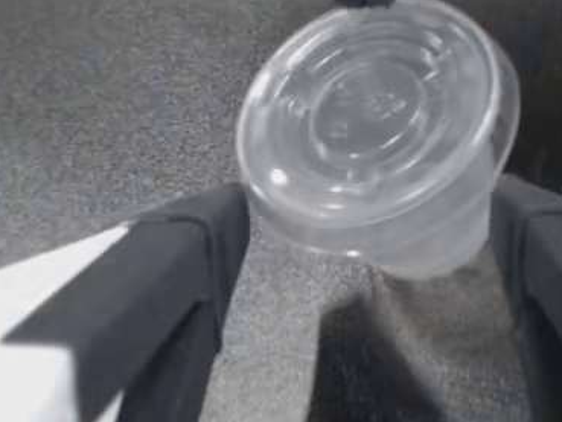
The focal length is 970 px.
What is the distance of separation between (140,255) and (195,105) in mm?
101

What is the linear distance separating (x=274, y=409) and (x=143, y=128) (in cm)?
6.6

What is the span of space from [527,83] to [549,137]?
0.013 metres

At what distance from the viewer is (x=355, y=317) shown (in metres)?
0.157

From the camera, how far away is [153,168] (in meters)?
0.187

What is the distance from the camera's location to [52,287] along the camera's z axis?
0.275 feet

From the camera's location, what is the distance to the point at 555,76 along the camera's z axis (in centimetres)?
17.2

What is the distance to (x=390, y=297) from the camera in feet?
0.510

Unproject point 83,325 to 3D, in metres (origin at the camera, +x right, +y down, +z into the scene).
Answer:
(-0.015, 0.009, 0.076)

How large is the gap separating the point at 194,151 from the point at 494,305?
6.7 centimetres

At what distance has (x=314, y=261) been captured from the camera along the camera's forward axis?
165 mm

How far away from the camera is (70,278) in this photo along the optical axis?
0.087 metres

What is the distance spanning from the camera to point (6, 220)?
19.7 centimetres

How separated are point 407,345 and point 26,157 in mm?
93

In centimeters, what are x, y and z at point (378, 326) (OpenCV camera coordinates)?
(1.6, 1.8, 15.4)

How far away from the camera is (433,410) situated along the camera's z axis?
0.144 meters

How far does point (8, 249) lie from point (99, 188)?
2.2 centimetres

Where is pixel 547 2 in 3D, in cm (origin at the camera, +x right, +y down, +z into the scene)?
(5.1, -4.0, 18.2)
